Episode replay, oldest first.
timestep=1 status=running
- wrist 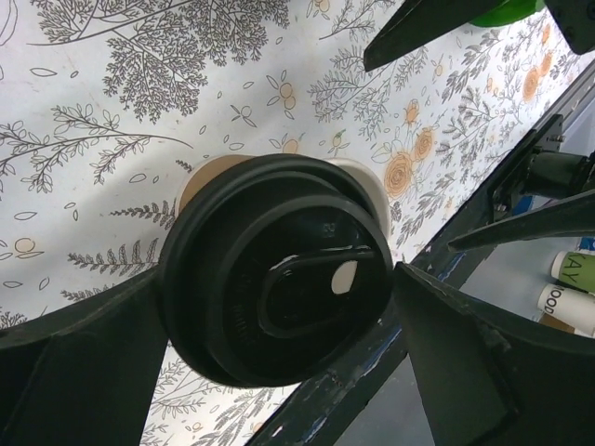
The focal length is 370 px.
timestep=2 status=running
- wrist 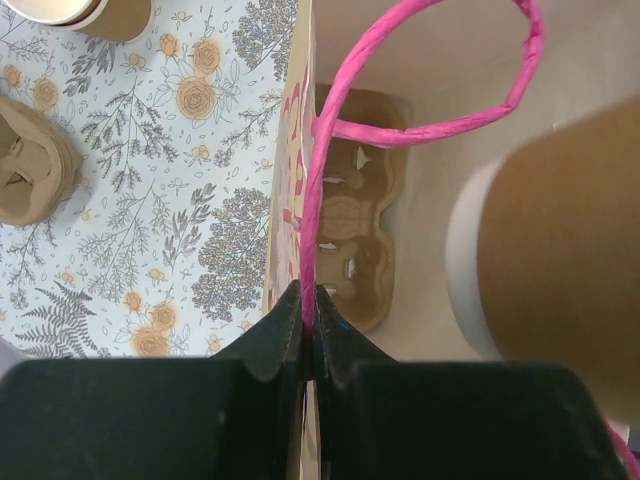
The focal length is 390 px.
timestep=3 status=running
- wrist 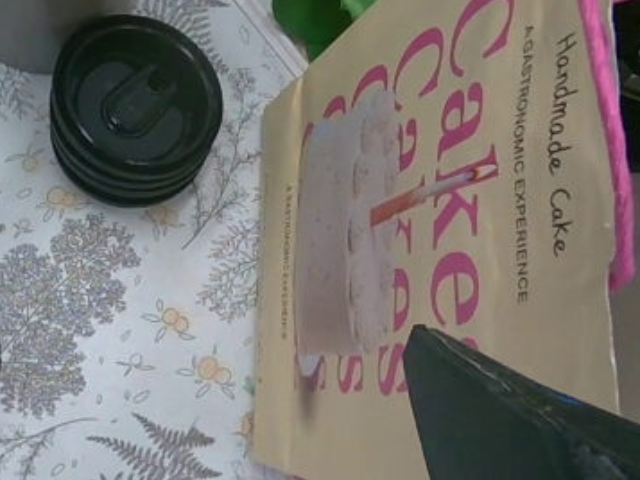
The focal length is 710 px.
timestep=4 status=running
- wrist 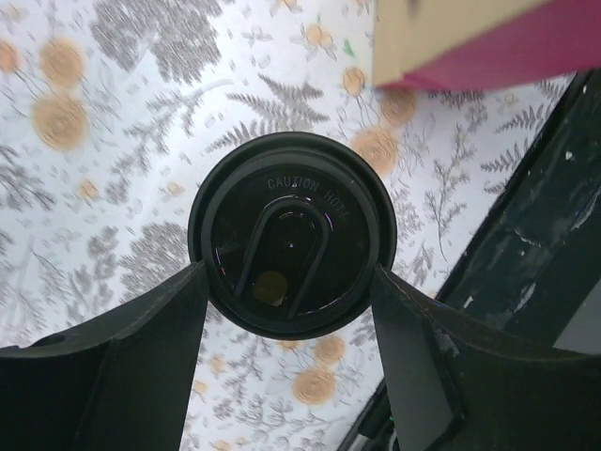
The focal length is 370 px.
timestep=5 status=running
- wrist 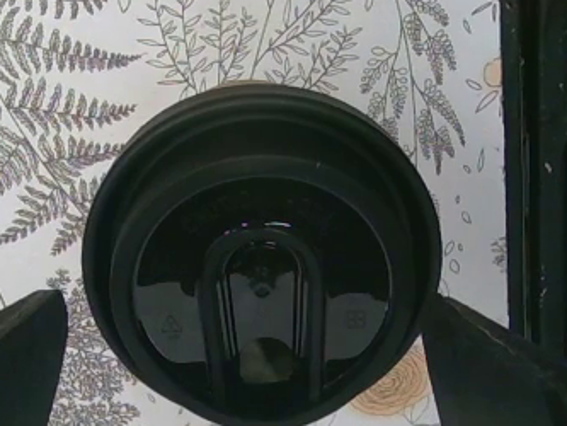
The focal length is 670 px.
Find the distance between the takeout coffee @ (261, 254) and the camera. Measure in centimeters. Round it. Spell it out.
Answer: Fourteen centimetres
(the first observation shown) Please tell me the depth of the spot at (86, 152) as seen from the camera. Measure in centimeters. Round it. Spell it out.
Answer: Seventeen centimetres
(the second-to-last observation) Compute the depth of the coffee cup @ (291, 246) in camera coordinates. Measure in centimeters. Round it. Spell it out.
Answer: Fifteen centimetres
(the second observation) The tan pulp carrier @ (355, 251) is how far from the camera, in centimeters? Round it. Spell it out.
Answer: Thirty-seven centimetres
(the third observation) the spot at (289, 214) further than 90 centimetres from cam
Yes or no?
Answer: No
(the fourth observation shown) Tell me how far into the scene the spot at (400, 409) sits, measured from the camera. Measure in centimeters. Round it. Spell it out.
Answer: Eleven centimetres
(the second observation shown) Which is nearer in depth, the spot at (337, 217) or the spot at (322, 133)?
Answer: The spot at (322, 133)
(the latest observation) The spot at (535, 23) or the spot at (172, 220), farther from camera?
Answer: The spot at (535, 23)
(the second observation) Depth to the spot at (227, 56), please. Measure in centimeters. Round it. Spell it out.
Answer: Thirty-eight centimetres
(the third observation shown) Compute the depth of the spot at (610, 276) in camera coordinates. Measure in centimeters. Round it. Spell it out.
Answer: Eighteen centimetres
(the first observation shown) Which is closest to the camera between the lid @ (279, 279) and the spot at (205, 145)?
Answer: The lid @ (279, 279)
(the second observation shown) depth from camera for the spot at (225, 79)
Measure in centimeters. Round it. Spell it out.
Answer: Thirty-eight centimetres
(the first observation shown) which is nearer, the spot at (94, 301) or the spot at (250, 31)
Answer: The spot at (94, 301)
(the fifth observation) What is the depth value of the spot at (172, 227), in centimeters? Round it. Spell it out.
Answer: Fourteen centimetres
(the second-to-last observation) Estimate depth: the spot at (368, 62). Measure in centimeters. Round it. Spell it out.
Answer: Twenty-eight centimetres
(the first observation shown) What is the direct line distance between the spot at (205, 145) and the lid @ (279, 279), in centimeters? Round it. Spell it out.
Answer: Twelve centimetres
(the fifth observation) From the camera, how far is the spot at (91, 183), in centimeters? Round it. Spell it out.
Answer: Twenty-five centimetres
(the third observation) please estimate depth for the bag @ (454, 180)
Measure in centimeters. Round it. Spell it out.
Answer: Twenty-four centimetres
